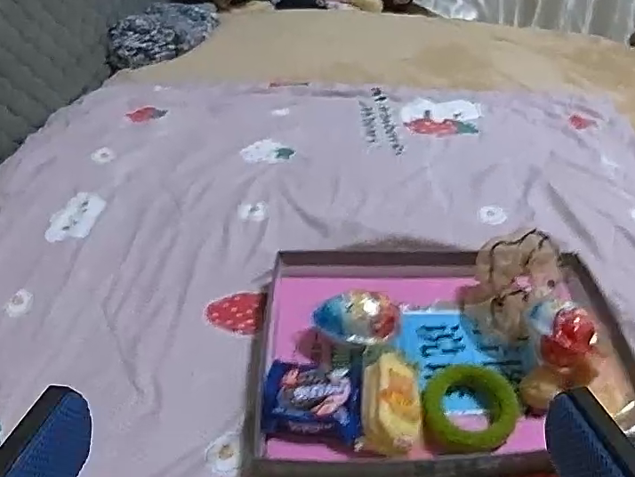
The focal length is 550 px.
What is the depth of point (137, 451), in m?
0.359
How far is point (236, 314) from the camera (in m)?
0.493
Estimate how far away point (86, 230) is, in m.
0.579
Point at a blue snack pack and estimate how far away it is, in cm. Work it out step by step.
Pixel: (304, 400)
Edge pixels: (262, 400), (359, 407)
Size in pixels = sqrt((359 - 262)**2 + (407 - 400)**2) = 97 px
True size ~ 7.1 cm
Depth = focal length * true size / size in pixels = 550 * 7.1 / 97 = 40.3 cm
